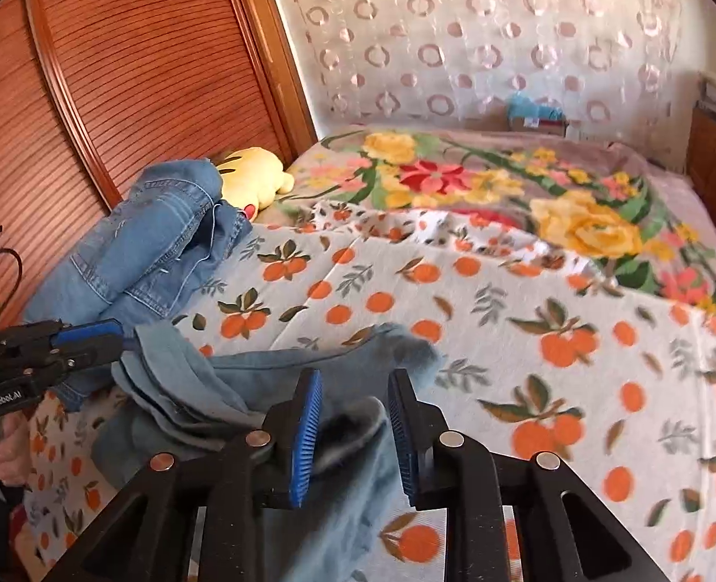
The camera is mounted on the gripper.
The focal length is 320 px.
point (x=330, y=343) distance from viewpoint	22.4 cm.
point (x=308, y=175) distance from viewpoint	95.3 cm.
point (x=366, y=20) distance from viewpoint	137.6 cm.
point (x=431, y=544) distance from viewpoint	12.1 cm.
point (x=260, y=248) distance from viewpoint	32.9 cm.
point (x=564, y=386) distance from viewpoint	15.9 cm.
